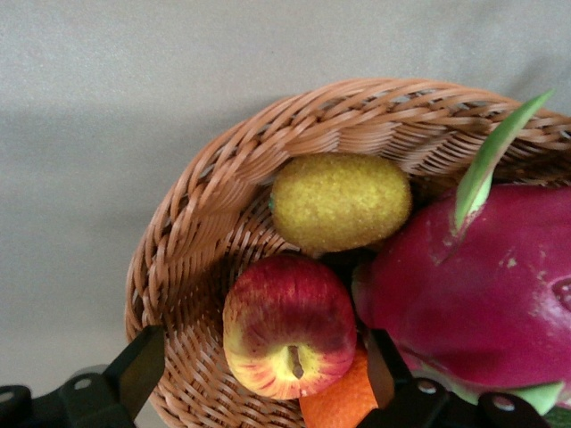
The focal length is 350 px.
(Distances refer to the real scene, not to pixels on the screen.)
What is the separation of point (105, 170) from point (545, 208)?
0.219 meters

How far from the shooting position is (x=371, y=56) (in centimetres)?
18.9

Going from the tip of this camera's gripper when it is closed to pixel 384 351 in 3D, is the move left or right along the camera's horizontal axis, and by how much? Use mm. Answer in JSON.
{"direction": "right", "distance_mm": 47}

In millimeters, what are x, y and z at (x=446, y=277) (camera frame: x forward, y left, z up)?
(130, -60, -23)

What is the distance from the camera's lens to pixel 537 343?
0.111m

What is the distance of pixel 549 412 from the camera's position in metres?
0.171

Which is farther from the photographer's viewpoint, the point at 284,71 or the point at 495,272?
the point at 284,71

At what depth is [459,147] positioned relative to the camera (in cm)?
16.2

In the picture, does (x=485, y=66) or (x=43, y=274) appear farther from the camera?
(x=43, y=274)

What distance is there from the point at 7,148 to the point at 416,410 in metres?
0.242

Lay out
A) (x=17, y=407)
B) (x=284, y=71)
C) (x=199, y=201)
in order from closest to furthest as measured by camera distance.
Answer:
1. (x=17, y=407)
2. (x=199, y=201)
3. (x=284, y=71)

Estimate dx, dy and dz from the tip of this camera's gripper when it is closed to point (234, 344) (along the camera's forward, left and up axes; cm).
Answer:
(-0.5, 1.5, 0.4)

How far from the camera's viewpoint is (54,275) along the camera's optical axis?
22.5 centimetres

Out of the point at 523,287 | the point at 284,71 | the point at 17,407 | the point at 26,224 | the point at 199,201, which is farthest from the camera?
the point at 26,224

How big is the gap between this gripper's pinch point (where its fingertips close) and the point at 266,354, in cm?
0.6

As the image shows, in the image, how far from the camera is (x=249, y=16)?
181 millimetres

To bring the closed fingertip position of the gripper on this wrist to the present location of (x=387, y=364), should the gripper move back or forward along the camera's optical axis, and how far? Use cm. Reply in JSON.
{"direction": "back", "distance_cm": 4.4}

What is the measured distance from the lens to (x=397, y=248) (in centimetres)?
15.4

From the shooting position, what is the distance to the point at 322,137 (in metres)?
0.150

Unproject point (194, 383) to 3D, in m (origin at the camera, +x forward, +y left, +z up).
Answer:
(0.192, 0.053, -0.093)

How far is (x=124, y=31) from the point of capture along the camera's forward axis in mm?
181

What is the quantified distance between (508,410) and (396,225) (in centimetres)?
8.0

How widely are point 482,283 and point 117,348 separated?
237mm

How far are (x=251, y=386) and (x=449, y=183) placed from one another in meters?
0.152

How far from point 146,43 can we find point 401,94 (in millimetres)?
137

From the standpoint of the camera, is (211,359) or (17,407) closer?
(17,407)

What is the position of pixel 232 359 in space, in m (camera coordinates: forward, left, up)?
(0.162, 0.026, -0.067)
